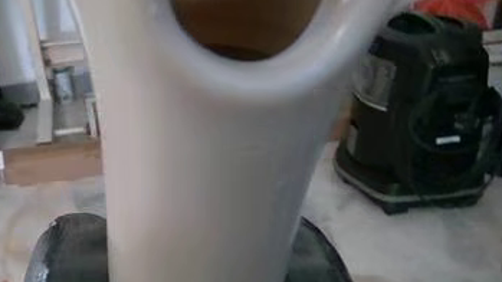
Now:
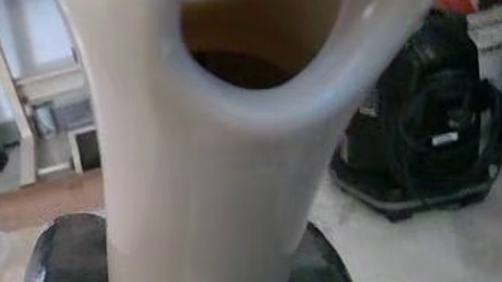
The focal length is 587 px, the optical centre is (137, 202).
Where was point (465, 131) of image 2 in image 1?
[467, 135]
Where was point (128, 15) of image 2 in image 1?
moved
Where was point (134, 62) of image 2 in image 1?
moved
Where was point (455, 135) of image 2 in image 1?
[457, 139]
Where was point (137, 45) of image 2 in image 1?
moved
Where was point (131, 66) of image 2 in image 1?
moved
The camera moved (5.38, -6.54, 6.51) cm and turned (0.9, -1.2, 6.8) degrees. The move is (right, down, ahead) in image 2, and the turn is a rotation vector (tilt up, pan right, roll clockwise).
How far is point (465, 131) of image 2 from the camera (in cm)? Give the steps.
Match in image 1: (467, 135)
Lens distortion: small
Without the rotation = (467, 135) rotated by (-0.9, 1.2, -6.8) degrees = (473, 104)
Shift in y = 104 - 131 = -27 px
Pixels from centre = 104 - 202 = -98 px
Depth = (focal length × move down - pixels from centre × move ahead) / shift = (587 × (-6.54) - (-98) × 6.51) / (-27) = (-3838.98 - (-637.98)) / (-27) = -3201 / (-27) = 118.6 cm
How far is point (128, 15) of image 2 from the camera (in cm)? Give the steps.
Match in image 1: it moved, so can't triangulate
Estimated depth ≈ 5.5 cm
